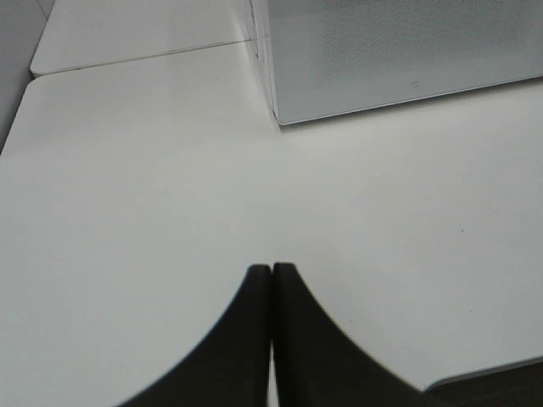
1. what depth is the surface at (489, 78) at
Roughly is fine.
51 centimetres.
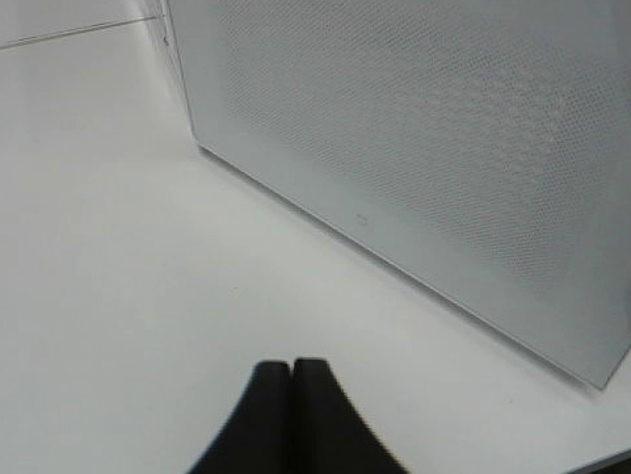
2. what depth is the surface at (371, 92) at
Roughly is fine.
36 centimetres.
